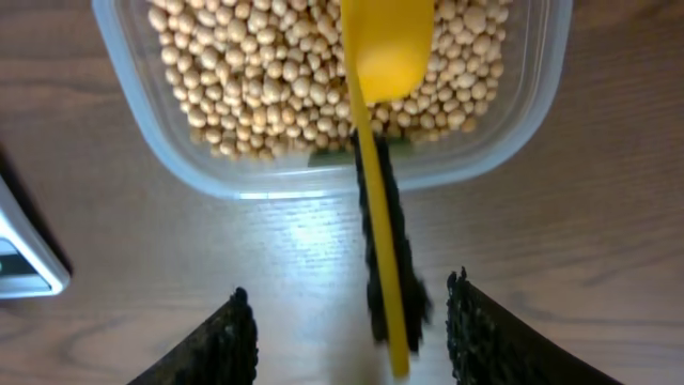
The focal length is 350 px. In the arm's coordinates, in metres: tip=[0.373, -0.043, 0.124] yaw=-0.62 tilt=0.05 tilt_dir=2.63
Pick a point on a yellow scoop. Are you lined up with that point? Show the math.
Yellow scoop: at (387, 54)
Going straight down, the gripper lands at: (349, 155)
Error right in the picture: about 0.014 m
Error up in the picture: about 0.064 m
Picture right, in the arm's axes = (cos(yaw), sin(yaw)) = (cos(-0.62), sin(-0.62)) = (0.814, -0.581)
Picture up, in the arm's axes = (-sin(yaw), cos(yaw)) = (0.581, 0.814)
Move = error right * picture right + error up * picture up = 0.014 * (0.814, -0.581) + 0.064 * (0.581, 0.814) = (0.049, 0.044) m
New position = tip + move = (0.373, -0.043) + (0.049, 0.044) = (0.422, 0.001) m
Distance to move = sqrt(0.049^2 + 0.044^2) = 0.066 m
Lined up (within 0.02 m)? 0.066 >= 0.02, so no
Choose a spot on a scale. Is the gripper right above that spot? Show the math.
Scale: at (27, 268)
Going straight down, the gripper lands at: (349, 155)
Error right in the picture: about -0.238 m
Error up in the picture: about -0.087 m
Picture right, in the arm's axes = (cos(yaw), sin(yaw)) = (cos(-0.62), sin(-0.62)) = (0.814, -0.581)
Picture up, in the arm's axes = (-sin(yaw), cos(yaw)) = (0.581, 0.814)
Move = error right * picture right + error up * picture up = -0.238 * (0.814, -0.581) + (-0.087) * (0.581, 0.814) = (-0.244, 0.067) m
New position = tip + move = (0.373, -0.043) + (-0.244, 0.067) = (0.129, 0.024) m
Distance to move = sqrt((-0.244)^2 + 0.067^2) = 0.253 m
Lined up (within 0.02 m)? 0.253 >= 0.02, so no
